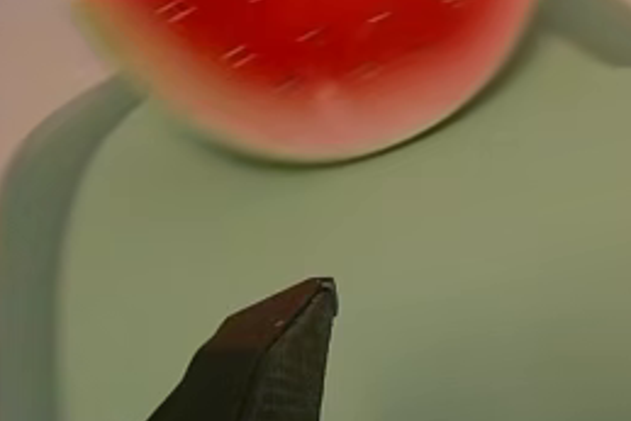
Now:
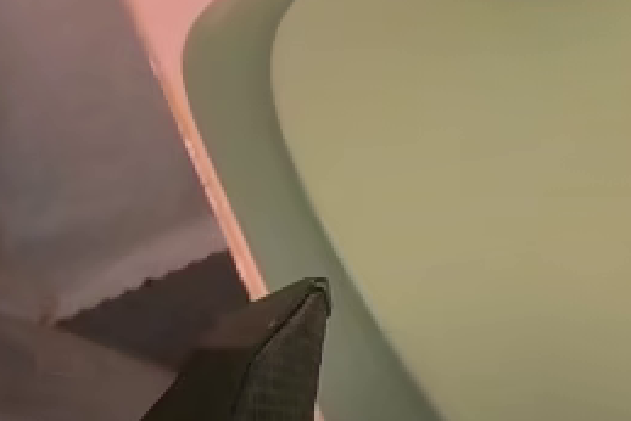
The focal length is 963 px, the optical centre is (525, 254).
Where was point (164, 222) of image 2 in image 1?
hidden
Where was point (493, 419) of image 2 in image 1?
out of view
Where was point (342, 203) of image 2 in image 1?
[84, 382]
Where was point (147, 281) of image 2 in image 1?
hidden
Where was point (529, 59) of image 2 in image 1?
[303, 219]
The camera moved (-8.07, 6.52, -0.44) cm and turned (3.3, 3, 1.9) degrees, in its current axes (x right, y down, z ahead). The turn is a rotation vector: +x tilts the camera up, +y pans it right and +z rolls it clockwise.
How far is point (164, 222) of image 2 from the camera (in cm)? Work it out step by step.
In image 1: hidden, so can't triangulate
Depth by eye ≈ 128.5 cm
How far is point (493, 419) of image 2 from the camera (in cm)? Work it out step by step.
In image 1: out of view, so can't triangulate
Depth by eye ≈ 19.6 cm
